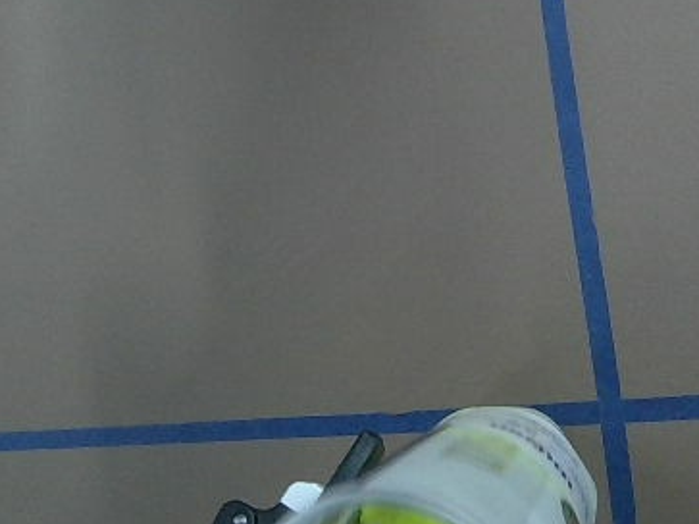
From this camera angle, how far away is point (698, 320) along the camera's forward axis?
38.2 centimetres

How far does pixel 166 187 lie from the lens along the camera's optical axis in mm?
459

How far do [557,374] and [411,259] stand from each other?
84 millimetres

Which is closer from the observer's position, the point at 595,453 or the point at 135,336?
the point at 595,453

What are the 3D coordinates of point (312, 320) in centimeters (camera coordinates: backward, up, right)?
(-43.3, -2.8, -1.8)

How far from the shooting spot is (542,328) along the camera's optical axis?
401 mm

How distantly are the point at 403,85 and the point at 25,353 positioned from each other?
249mm

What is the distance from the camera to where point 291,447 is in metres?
0.433

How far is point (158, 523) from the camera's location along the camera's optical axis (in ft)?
1.484

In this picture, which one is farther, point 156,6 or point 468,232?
point 156,6

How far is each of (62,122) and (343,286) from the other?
0.185m

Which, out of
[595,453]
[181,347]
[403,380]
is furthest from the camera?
[181,347]

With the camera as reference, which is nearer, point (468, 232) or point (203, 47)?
point (468, 232)

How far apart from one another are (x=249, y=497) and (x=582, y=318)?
0.181 metres

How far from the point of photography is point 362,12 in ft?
1.416

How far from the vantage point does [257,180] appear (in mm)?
445

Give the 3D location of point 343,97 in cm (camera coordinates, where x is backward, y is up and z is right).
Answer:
(-43.3, 8.1, -0.3)

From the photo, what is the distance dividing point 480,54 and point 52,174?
239 millimetres

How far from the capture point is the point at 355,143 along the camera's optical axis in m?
0.430

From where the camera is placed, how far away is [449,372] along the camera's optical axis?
1.352ft

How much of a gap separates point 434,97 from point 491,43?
36mm

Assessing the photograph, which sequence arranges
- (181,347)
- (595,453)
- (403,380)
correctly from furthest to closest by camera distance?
(181,347) → (403,380) → (595,453)

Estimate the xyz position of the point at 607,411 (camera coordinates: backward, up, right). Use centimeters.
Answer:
(-39.1, -6.4, 11.1)
